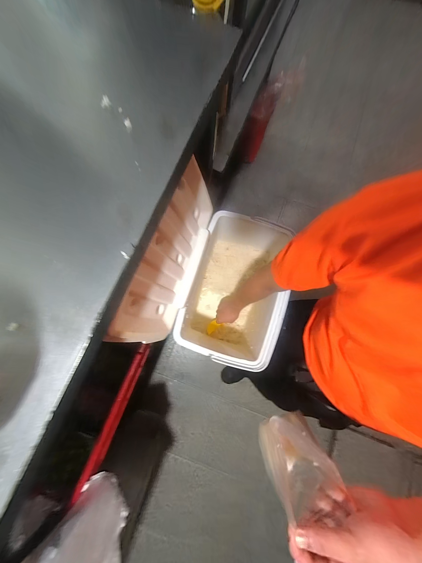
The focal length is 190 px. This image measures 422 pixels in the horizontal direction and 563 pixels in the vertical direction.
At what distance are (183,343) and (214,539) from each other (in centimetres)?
169.5

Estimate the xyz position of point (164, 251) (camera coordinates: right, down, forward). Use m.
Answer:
(-0.111, -0.073, 0.445)

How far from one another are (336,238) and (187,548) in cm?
207.1

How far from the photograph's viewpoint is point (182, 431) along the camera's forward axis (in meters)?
1.28

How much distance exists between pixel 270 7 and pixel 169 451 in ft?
8.14

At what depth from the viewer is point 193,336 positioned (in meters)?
0.80

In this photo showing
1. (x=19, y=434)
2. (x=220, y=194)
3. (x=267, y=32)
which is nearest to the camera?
(x=19, y=434)

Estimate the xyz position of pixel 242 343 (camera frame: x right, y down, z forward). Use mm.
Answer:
(141, 272, 818)

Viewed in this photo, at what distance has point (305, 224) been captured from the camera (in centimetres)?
178.2

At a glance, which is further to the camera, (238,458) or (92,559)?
(238,458)

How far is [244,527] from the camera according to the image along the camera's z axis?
4.078 feet

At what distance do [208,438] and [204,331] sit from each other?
0.96 m

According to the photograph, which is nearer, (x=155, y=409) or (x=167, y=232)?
(x=167, y=232)

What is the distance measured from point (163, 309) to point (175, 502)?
1585 mm

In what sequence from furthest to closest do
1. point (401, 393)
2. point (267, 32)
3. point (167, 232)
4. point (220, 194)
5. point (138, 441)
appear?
point (220, 194) > point (138, 441) > point (267, 32) > point (167, 232) > point (401, 393)

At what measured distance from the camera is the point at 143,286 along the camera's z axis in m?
0.38

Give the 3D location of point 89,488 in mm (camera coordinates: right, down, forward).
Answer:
(-334, 568, 511)

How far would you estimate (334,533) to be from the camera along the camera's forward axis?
0.687 feet

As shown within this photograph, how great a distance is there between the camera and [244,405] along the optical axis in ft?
4.27

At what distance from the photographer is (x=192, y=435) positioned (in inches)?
50.72

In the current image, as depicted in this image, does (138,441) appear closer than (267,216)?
Yes

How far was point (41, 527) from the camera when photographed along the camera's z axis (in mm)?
514

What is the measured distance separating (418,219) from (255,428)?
5.187 feet
